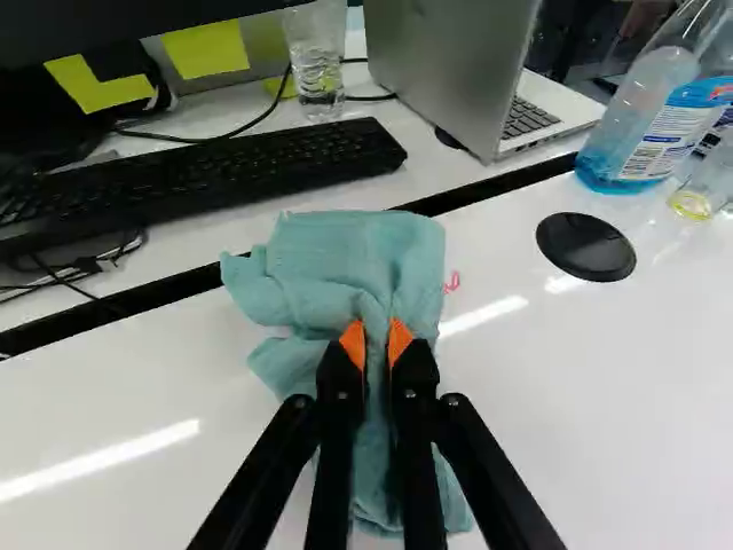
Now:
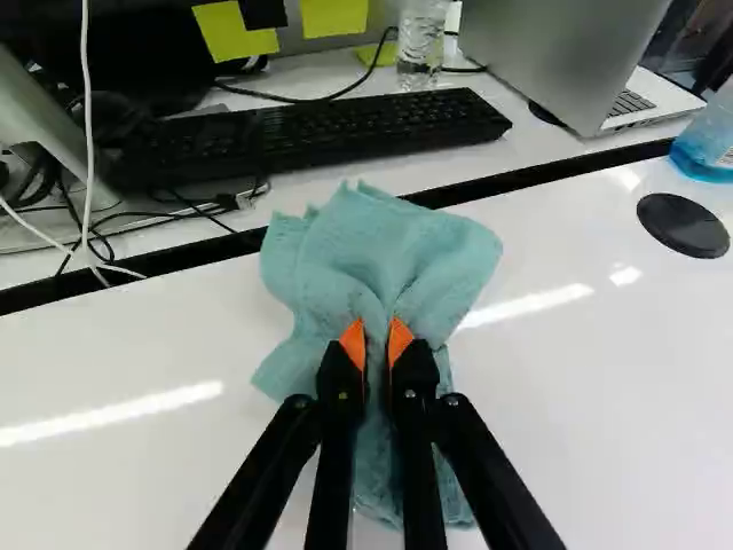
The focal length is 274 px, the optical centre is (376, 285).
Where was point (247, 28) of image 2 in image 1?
[99, 79]
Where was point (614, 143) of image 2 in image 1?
[516, 164]
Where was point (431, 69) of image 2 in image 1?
[334, 100]
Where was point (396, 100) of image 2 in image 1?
[294, 135]
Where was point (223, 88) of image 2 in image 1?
[120, 133]
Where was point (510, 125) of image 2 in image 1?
[405, 155]
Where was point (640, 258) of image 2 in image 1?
[538, 288]
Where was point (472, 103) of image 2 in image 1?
[370, 134]
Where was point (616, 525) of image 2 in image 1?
out of view
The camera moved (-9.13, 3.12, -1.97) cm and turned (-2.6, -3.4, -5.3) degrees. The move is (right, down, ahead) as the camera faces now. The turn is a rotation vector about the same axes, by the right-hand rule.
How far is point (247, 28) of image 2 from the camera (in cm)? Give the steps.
Same point in image 1: (99, 79)
Lens distortion: too large to triangulate
Depth by eye ≈ 26.1 cm
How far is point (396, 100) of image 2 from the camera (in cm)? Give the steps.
Same point in image 1: (294, 135)
Lens distortion: small
With the camera's turn undone = (294, 135) rotated by (2.6, 3.4, 5.3) degrees = (324, 114)
Disparity in x = 324 - 396 = -72 px
Pixels from centre = 324 - 376 = -52 px
Depth = (focal length · move right - pixels from centre · move ahead) / disparity = (274 · (-9.13) - (-52) · (-1.97)) / (-72) = (-2501.62 - 102.44) / (-72) = -2604.06 / (-72) = 36.2 cm
